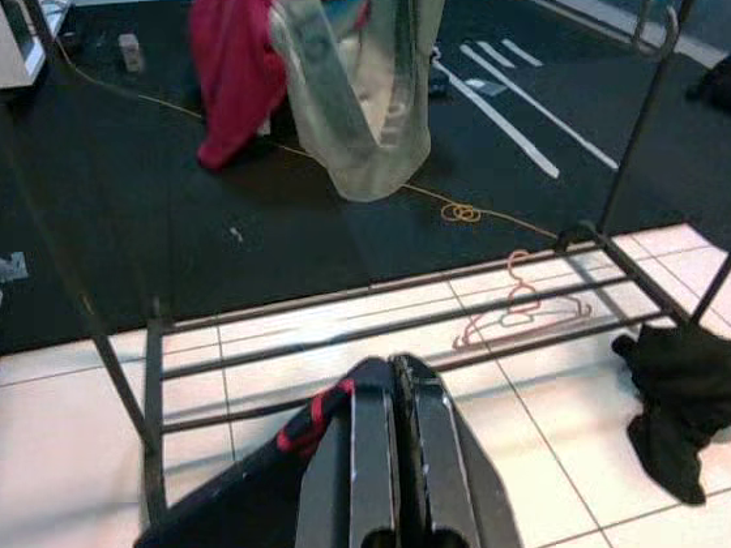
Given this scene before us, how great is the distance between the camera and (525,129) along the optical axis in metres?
1.677

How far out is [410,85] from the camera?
0.491 m

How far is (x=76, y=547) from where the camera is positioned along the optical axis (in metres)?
0.759

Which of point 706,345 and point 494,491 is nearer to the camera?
point 494,491

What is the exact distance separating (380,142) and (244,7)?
3.425 feet

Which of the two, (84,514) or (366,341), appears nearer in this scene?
(84,514)

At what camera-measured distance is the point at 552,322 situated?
110.7 centimetres

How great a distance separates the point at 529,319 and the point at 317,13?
0.877m

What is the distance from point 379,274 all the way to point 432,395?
1082 millimetres

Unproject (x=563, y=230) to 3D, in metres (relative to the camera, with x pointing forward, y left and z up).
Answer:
(1.238, -0.461, 0.101)

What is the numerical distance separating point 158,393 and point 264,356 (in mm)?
225

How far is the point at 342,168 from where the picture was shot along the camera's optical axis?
461 millimetres

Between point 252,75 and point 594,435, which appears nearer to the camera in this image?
point 594,435

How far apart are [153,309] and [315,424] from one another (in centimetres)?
89.8

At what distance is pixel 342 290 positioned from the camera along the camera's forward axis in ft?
3.755

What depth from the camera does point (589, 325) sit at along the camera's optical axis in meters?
1.109

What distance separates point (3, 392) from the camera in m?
0.945

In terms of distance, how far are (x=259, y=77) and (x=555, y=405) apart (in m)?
1.041

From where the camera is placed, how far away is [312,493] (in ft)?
0.257

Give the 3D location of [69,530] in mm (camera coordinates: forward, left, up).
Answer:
(775, 440, -382)

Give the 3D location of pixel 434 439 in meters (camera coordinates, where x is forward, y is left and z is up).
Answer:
(0.083, -0.011, -0.026)

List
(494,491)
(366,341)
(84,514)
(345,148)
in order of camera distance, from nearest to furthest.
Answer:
(494,491)
(345,148)
(84,514)
(366,341)

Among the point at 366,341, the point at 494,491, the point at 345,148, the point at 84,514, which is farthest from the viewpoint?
the point at 366,341
